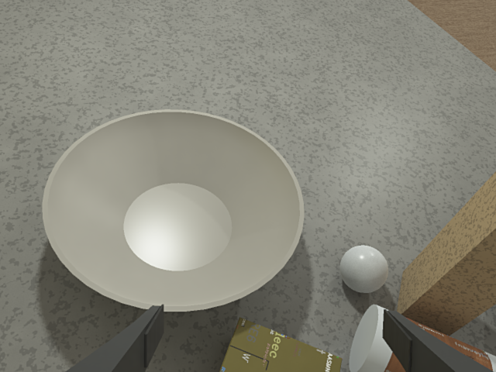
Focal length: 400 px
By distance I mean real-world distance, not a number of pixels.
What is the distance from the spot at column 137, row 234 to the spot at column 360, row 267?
8.0 inches

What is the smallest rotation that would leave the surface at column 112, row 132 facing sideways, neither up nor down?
37 degrees

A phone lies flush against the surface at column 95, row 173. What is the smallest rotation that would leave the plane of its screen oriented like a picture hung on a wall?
49 degrees

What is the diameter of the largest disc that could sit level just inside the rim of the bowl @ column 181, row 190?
8.3 inches

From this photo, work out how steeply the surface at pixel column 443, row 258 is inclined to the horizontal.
90 degrees

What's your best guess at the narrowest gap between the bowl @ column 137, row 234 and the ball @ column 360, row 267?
2.2 inches

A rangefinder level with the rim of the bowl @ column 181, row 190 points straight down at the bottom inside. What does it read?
1.9 inches

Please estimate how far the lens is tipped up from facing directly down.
42 degrees

